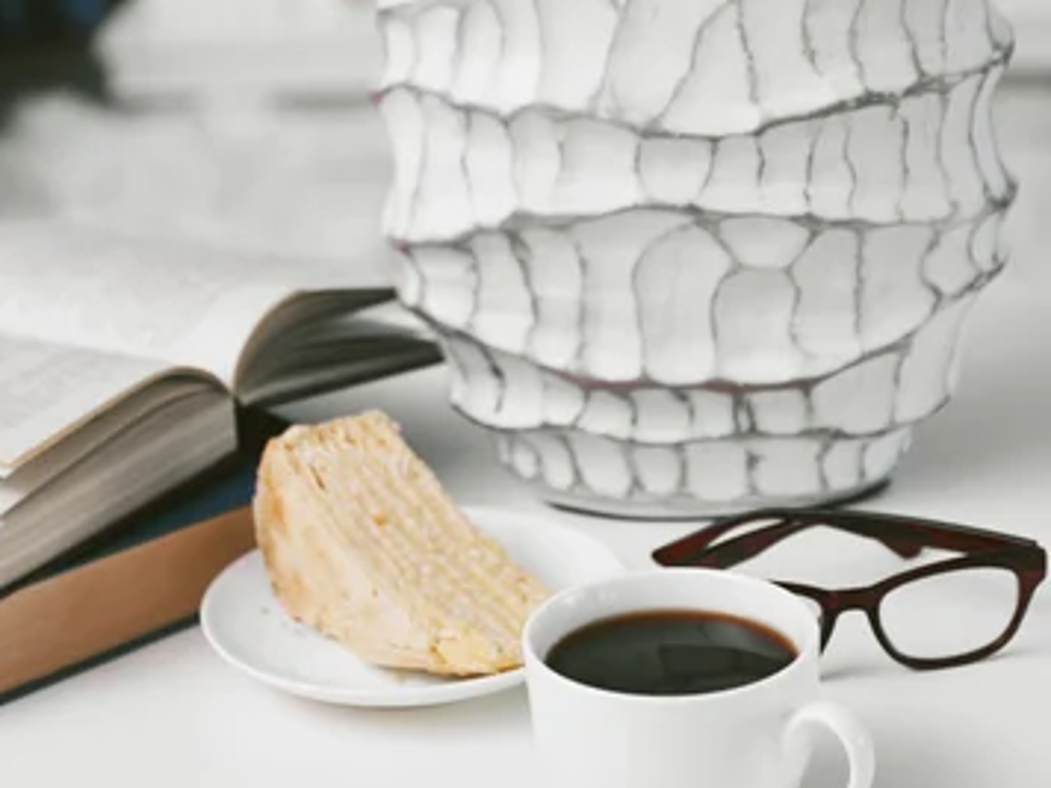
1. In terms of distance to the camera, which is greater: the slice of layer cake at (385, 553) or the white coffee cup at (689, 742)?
the slice of layer cake
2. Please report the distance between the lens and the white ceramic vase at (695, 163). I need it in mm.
1066 millimetres
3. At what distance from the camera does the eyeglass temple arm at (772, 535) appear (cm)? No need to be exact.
108 centimetres
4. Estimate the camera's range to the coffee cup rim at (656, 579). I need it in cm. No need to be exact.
96 centimetres
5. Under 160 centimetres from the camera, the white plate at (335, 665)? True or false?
true
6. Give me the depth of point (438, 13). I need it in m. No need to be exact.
1.10 metres
